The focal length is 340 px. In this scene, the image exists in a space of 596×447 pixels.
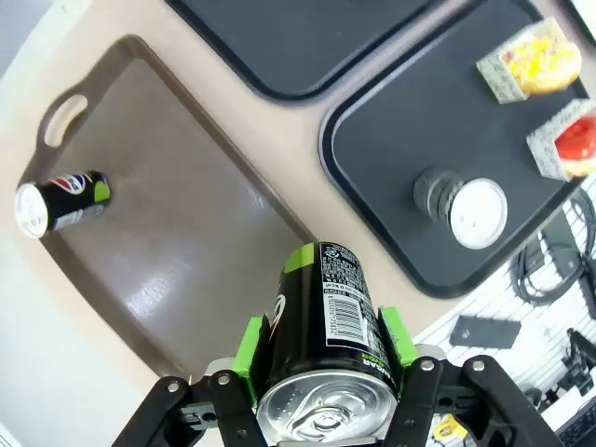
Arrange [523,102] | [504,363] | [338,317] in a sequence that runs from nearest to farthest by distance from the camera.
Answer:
[338,317], [523,102], [504,363]

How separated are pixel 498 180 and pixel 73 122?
0.52 m

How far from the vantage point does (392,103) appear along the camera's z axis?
1.067 ft

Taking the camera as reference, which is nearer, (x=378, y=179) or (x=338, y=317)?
(x=338, y=317)

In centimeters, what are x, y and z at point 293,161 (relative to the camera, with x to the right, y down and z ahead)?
(-0.4, -7.0, 34.7)

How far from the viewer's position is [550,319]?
21.58 inches

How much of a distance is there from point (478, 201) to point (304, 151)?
0.18 meters

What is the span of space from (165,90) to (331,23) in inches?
7.58

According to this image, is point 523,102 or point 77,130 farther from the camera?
point 77,130

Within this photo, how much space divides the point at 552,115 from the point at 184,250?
0.48 meters

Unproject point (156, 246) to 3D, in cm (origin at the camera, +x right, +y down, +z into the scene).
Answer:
(-16.7, 2.1, 37.8)

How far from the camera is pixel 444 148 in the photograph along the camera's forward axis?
1.097 ft

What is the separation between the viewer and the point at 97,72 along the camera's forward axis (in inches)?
12.16

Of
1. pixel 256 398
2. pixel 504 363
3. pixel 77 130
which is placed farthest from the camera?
pixel 504 363

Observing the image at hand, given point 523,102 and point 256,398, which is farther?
point 523,102

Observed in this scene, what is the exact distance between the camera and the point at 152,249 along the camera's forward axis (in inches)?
14.91

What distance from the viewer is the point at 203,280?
38.6 centimetres

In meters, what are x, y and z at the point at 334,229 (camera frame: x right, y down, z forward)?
(0.040, 0.001, 0.364)

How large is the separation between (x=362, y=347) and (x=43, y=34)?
1.718 ft

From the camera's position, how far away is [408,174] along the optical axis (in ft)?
1.13

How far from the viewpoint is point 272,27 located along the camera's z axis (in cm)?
30.9

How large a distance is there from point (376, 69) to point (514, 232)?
0.25 m

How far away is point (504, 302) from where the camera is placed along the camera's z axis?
21.20 inches
